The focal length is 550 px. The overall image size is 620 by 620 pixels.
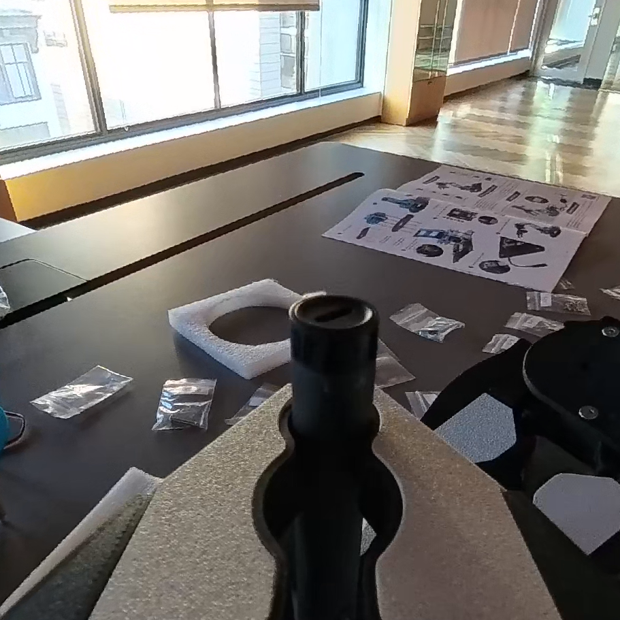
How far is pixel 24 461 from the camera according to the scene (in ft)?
1.155

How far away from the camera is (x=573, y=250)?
0.687m

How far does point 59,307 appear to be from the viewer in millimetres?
540

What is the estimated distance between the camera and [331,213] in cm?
80.1

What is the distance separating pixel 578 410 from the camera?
17.9cm

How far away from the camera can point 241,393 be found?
1.387ft

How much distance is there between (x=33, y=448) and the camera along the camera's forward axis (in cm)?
36.4
